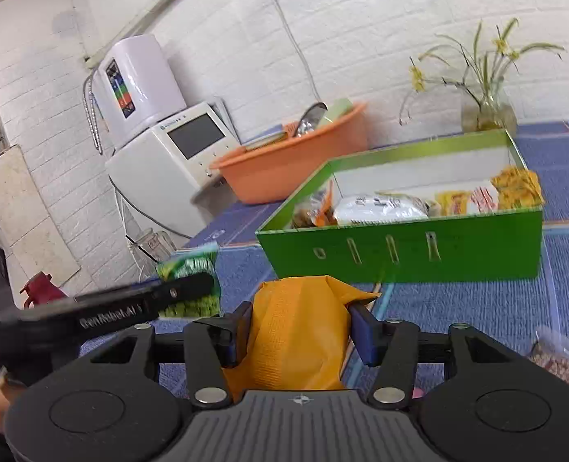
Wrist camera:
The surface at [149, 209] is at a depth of 0.91 m.
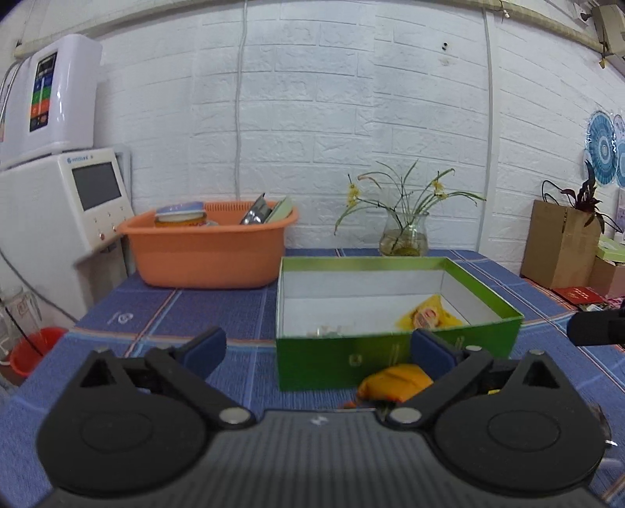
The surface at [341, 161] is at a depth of 0.65 m.
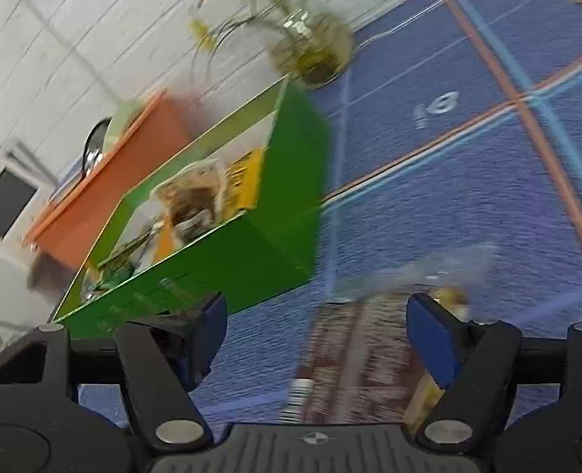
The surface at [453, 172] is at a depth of 0.27 m.
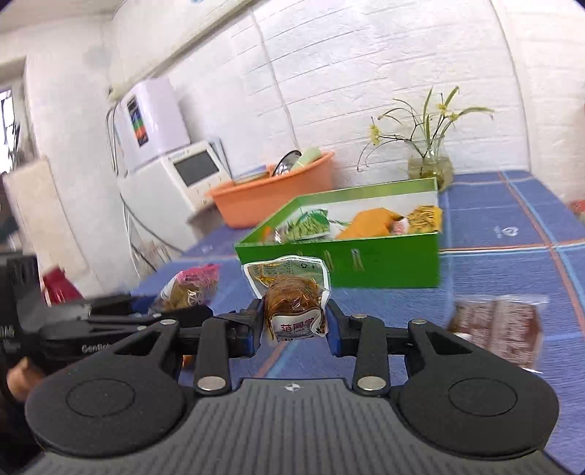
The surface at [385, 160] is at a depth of 0.68 m.
